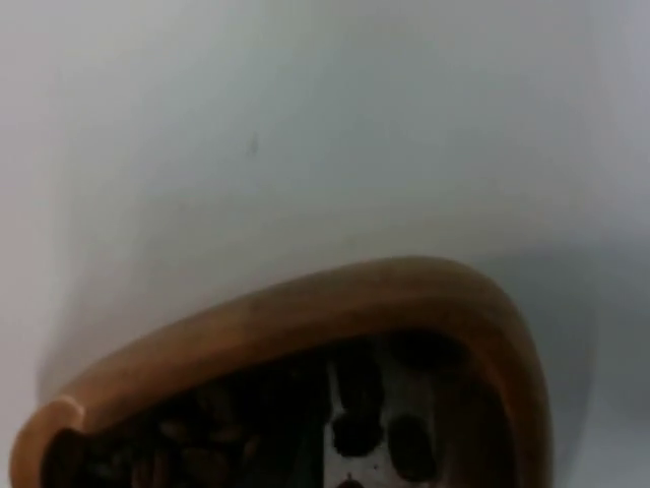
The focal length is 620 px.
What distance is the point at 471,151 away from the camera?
11.8 cm

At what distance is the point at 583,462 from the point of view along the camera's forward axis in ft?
0.427

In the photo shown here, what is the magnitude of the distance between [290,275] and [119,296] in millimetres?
34

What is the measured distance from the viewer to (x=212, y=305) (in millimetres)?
122

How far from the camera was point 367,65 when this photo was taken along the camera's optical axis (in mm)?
114

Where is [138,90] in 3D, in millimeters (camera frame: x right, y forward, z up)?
(-34, 114, 31)

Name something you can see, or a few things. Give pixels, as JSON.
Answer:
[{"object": "cup", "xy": [306, 316]}]

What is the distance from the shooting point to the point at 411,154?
0.117 m

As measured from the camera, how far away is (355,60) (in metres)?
0.114

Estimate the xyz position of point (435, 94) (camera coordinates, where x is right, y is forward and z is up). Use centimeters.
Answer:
(2.1, 11.5, 3.1)

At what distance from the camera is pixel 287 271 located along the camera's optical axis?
12.1 centimetres

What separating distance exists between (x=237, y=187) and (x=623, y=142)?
0.241ft

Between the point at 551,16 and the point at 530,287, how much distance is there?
0.050m

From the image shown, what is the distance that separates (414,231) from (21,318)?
7.8cm

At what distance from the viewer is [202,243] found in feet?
0.393
